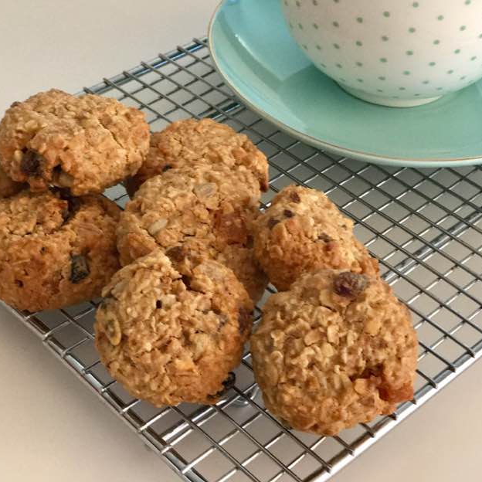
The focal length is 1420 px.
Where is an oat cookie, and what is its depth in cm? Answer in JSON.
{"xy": [334, 351], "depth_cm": 43.5}
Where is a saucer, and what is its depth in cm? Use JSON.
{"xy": [400, 131], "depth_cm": 55.1}
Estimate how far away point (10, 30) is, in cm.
66.6
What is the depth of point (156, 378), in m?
0.438
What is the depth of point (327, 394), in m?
0.431
